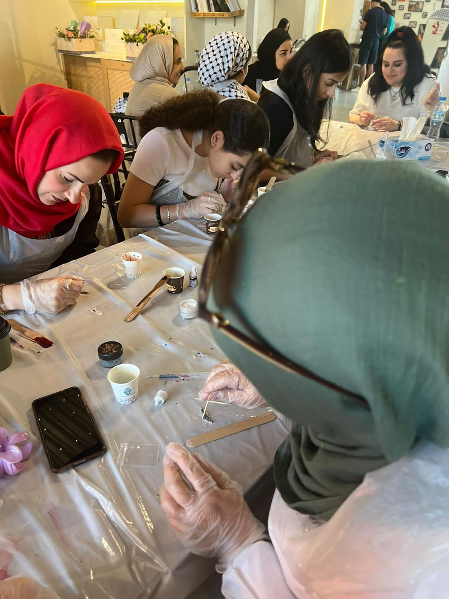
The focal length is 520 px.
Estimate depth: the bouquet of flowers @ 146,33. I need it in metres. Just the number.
3.457

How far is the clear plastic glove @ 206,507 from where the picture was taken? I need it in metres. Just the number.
0.636

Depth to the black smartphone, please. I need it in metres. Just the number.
0.735

